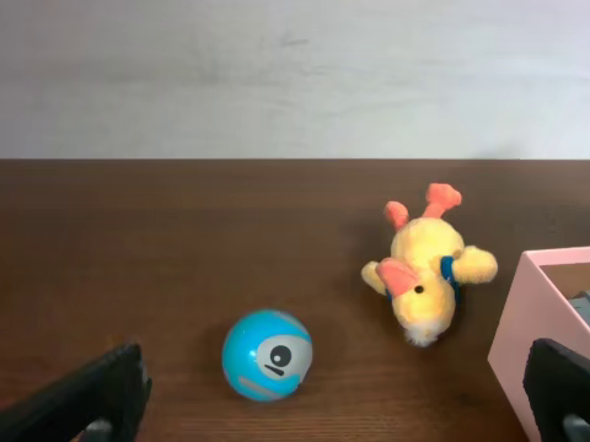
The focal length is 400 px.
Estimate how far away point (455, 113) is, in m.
0.595
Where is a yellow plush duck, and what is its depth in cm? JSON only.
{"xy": [433, 264], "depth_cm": 32.7}
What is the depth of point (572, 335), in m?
0.202
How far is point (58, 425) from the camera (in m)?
0.066
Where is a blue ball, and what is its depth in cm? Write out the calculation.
Pixel: (267, 351)
Endpoints: (267, 310), (267, 400)
Size in pixels = 400 - 310 = 90 px
True size ≈ 5.5 cm
Distance = focal length · true size / size in pixels = 400 · 5.5 / 90 = 24.4 cm
